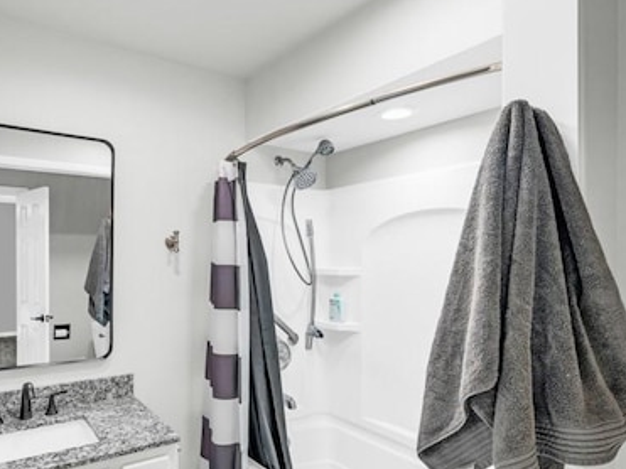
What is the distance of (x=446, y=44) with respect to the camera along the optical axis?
166 cm

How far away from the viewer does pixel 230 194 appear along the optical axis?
2233 mm

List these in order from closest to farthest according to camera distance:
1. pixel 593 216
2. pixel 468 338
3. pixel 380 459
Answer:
pixel 468 338, pixel 593 216, pixel 380 459

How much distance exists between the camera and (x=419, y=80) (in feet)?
5.93

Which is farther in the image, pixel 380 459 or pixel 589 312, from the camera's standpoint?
pixel 380 459

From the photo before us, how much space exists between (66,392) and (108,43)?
1.63 meters

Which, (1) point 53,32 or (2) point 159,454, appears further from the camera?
(1) point 53,32

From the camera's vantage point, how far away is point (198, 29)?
6.78ft

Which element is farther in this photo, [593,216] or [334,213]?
[334,213]

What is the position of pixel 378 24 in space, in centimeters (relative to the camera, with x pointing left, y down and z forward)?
(-23, -80, 192)

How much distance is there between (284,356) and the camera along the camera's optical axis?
8.52 feet

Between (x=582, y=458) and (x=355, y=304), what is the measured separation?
6.06 ft

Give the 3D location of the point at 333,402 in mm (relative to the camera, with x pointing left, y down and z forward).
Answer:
(-100, 992, 2729)

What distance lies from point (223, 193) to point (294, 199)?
590mm

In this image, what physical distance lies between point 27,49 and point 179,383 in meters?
1.71

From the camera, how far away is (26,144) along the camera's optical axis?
6.05ft

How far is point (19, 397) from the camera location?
5.69 ft

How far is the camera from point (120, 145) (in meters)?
2.13

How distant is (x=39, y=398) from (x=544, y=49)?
2086 mm

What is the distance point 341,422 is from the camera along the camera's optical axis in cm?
269

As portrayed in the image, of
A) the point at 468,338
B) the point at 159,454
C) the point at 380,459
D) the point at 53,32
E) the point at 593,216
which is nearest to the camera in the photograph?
the point at 468,338

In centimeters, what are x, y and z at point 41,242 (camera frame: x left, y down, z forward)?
(120, 3, 186)

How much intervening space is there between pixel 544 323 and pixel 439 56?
1.07 meters
